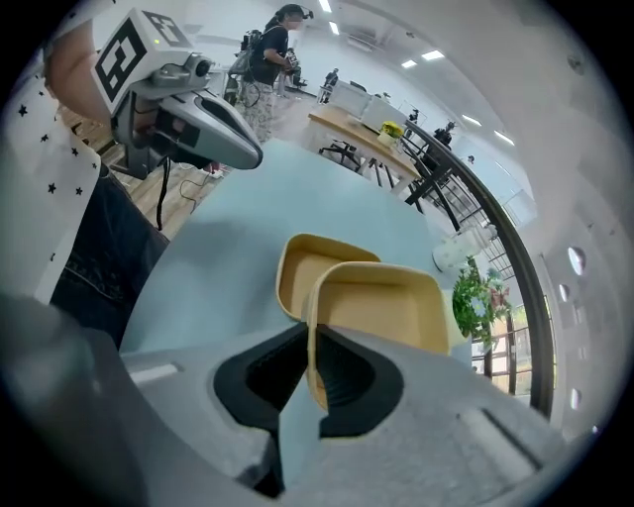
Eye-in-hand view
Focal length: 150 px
Prompt: am i right that the point at (223, 157) is further from camera than the point at (438, 190)
Response: Nope

Prompt: Distance, the point at (261, 287) to the point at (223, 334)? Roughly is fine. Answer in a sentence.
Response: The estimated distance from the point at (223, 334) to the point at (261, 287) is 80 millimeters.

Prompt: Does this frame include the held container?
Response: Yep

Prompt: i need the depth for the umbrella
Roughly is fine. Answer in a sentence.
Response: I can't see the umbrella here.

